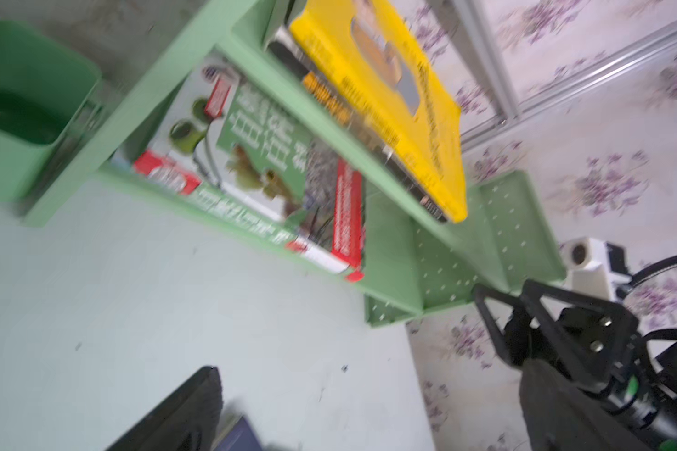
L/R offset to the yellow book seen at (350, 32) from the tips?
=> left by 1.5 cm
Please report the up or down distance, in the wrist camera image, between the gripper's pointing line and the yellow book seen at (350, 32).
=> up by 9.0 cm
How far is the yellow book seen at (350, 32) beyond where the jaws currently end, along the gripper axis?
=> 16.1 cm
